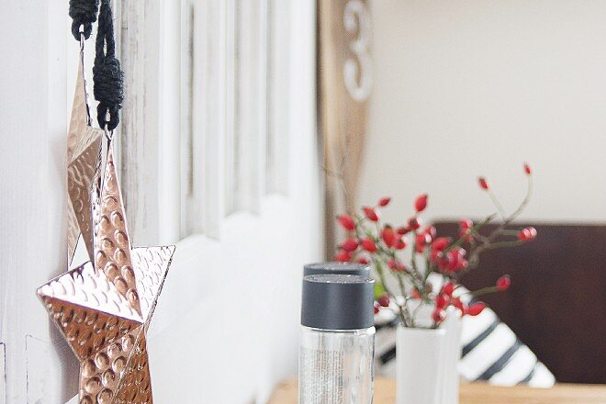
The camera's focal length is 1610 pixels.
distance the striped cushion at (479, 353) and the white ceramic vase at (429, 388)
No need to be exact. About 0.8 m.
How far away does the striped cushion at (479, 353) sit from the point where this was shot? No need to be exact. About 2.3 m.
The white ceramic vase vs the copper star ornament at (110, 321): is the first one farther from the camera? Yes.
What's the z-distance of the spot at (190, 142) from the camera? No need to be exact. About 1.5 m.
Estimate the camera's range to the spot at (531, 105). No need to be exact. About 2.9 m.
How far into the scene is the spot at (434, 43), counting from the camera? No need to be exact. About 2.9 m.
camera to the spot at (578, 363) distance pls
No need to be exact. About 2.8 m.
